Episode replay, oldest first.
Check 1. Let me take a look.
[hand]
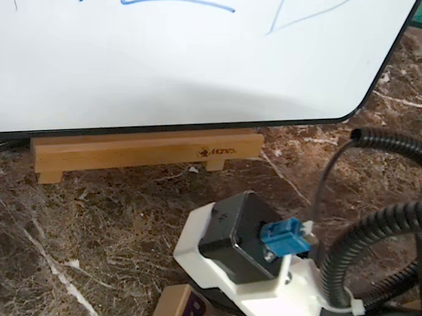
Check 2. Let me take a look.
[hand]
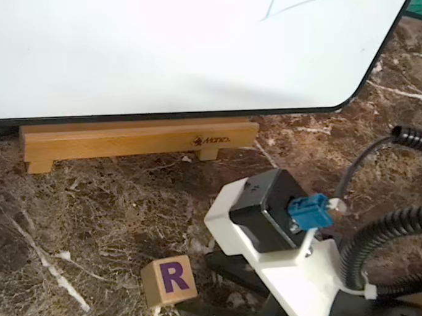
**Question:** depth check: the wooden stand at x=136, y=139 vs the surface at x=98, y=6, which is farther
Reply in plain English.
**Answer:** My answer is the wooden stand at x=136, y=139.

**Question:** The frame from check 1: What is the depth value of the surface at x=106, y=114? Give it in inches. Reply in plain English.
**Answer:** The surface at x=106, y=114 sits about 11.9 in away.

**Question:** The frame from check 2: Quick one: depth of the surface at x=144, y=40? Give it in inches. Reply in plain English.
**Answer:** About 11.2 in.

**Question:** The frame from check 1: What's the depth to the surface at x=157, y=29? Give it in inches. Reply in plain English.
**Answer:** 11.2 in, roughly.

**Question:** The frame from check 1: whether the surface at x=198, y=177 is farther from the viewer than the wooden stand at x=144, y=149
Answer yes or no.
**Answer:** Yes

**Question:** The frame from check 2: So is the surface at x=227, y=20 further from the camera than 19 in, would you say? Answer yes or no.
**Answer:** No

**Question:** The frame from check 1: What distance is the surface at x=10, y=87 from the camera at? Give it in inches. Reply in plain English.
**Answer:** The depth is 10.0 in.

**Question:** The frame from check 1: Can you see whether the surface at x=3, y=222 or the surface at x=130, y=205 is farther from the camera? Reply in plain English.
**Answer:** the surface at x=130, y=205

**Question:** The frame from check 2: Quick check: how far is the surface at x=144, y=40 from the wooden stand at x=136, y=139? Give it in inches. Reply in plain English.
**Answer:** The distance is about 2.6 in.

